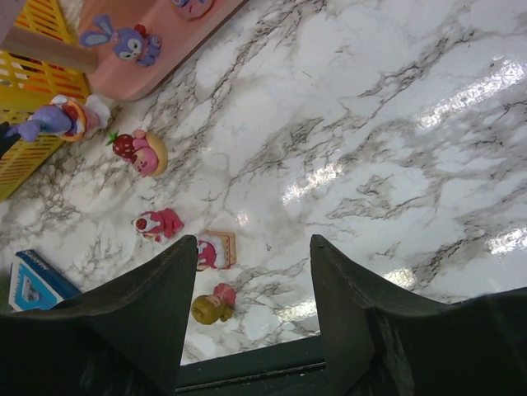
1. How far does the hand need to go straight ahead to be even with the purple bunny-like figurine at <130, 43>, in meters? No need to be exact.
0.28 m.
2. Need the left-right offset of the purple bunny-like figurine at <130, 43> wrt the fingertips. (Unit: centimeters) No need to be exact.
14 cm left.
